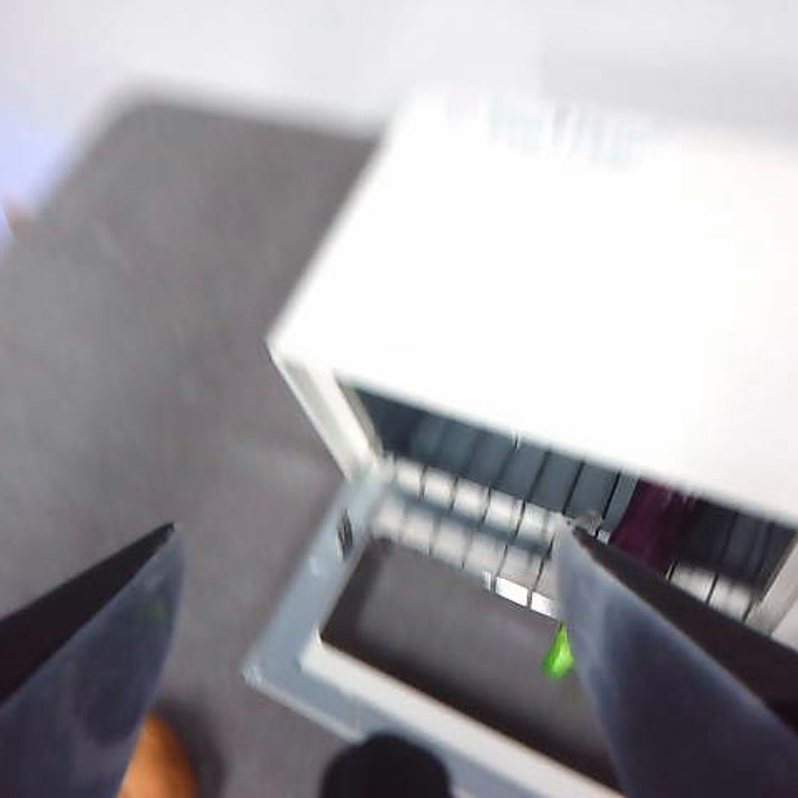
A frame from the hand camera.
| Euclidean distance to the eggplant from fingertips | 31.9 centimeters |
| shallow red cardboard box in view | 0 |
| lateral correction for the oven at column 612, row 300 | right: 12.0 centimeters |
